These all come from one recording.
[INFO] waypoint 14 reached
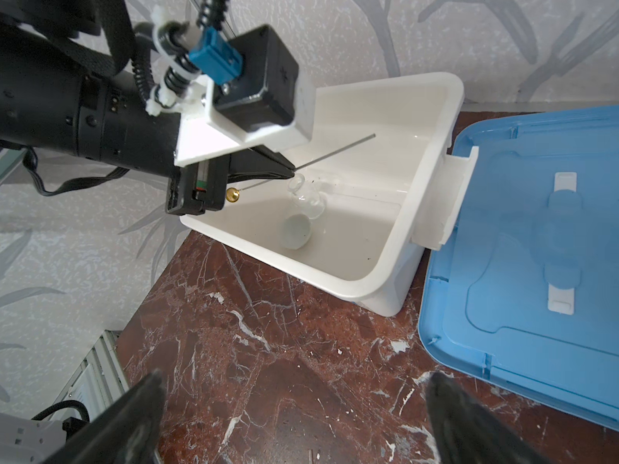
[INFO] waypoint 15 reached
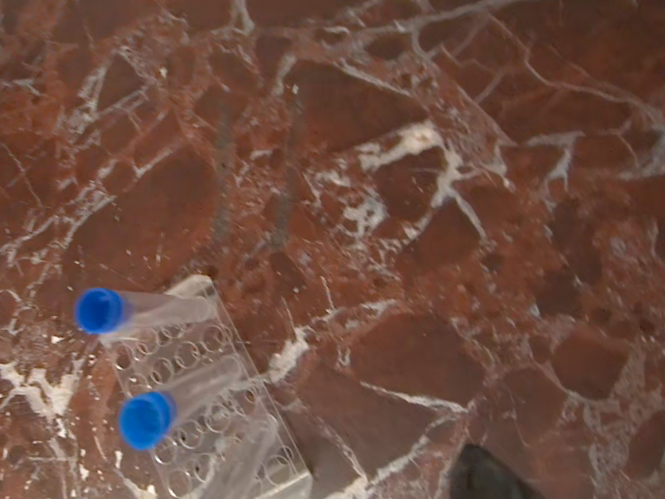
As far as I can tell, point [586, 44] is 0.332 m from the camera.
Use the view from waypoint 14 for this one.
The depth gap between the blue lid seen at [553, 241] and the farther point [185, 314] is 0.212 m.
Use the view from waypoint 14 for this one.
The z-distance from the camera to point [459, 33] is 0.411 m.
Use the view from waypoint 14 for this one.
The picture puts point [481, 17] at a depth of 0.383 m.
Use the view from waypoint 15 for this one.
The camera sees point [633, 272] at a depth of 0.324 m.
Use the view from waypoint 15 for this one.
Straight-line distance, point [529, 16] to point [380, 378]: 0.232 m.
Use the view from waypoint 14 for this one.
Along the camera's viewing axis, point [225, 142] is 0.144 m out.
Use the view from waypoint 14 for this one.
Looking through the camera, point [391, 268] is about 0.205 m away.
